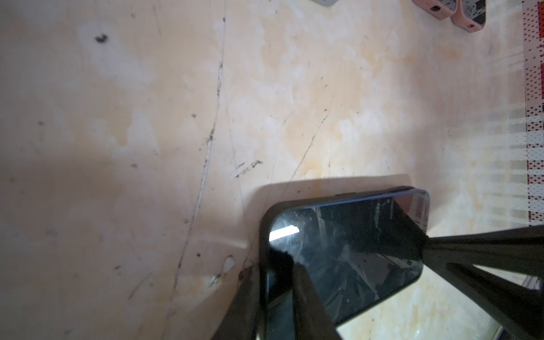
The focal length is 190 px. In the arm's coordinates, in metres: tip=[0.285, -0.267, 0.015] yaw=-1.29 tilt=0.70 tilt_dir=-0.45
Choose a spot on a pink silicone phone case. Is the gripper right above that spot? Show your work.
Pink silicone phone case: pixel (446, 13)
Going straight down, the gripper lands at: (274, 279)
Error right in the image ~ 0.193 m
Error up in the image ~ 0.198 m
Image right, in the arm's axes = (cos(yaw), sin(yaw)) = (cos(-1.29), sin(-1.29)) = (0.277, -0.961)
Image up, in the arm's axes = (-sin(yaw), cos(yaw)) = (0.961, 0.277)
Move = error right * image right + error up * image up = 0.193 * (0.277, -0.961) + 0.198 * (0.961, 0.277) = (0.244, -0.131) m
Goal = tip + move = (0.285, -0.267) + (0.244, -0.131) = (0.529, -0.398) m
Distance to move = sqrt(0.244**2 + (-0.131)**2) = 0.277 m
Lined up (within 0.02 m)? 0.277 >= 0.02, so no
